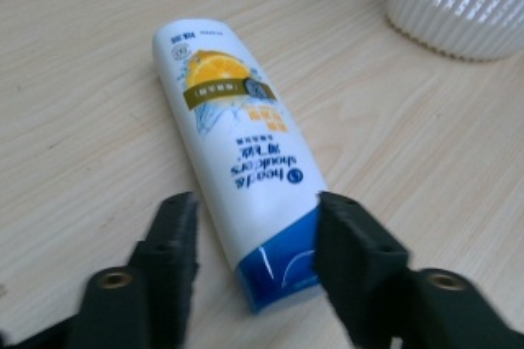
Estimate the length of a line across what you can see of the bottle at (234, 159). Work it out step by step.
Actual size: about 5.5 cm
Edge pixels: (196, 174), (301, 134)
Apparent size = sqrt((301 - 196)^2 + (174 - 134)^2) = 112 px
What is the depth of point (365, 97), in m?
0.24
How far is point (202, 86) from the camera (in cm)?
18.2
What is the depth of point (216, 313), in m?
0.16
